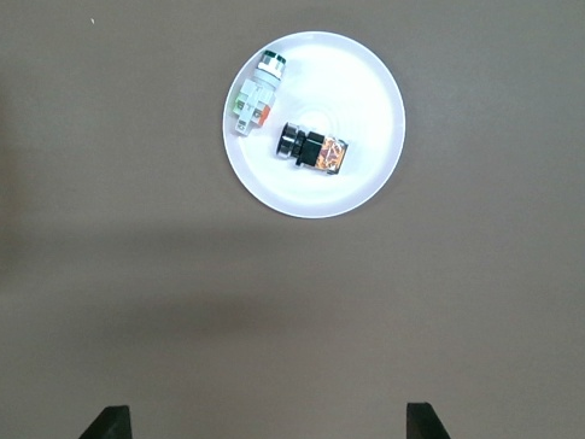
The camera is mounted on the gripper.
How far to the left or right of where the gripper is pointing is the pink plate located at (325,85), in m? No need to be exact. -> It's 0.04 m to the right.
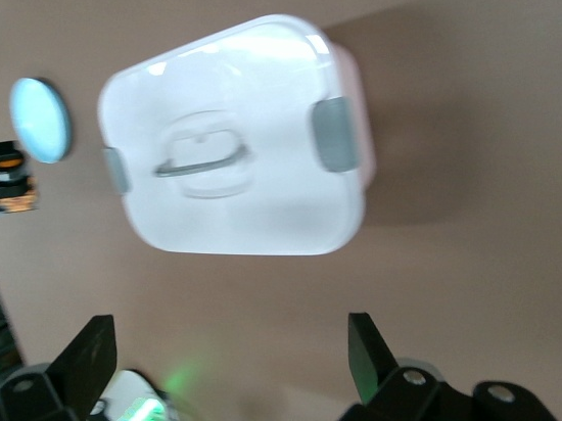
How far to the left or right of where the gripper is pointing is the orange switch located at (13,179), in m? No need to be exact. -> It's 0.25 m to the left.
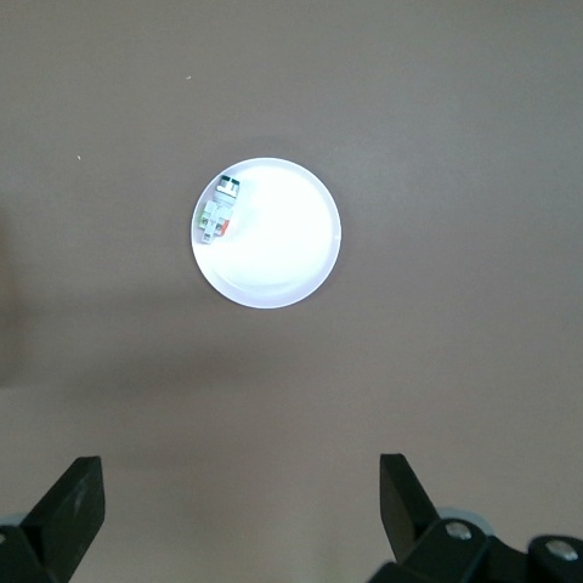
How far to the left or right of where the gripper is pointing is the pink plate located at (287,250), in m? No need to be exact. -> It's 0.03 m to the right.
